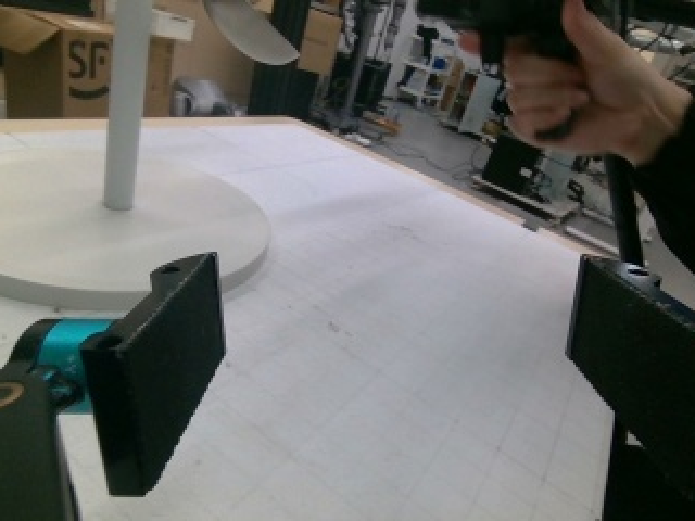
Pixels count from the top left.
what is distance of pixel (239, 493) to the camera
18 cm
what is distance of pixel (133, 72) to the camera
28 cm
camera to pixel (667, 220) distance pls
35 cm
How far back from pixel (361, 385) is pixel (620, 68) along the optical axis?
7 cm
